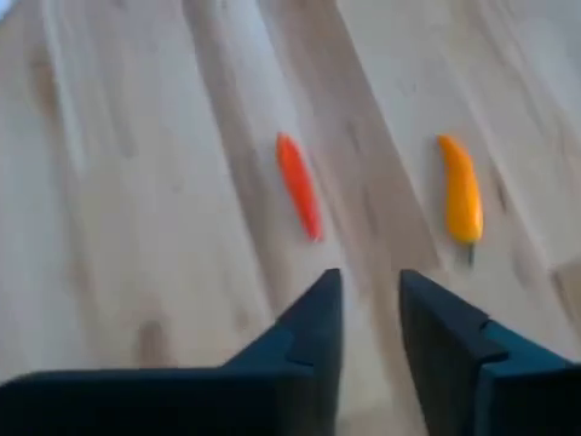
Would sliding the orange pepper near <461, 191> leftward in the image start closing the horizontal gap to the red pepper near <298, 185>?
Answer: yes
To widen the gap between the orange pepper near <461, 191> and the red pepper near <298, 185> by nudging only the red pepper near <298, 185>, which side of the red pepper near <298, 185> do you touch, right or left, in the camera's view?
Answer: right
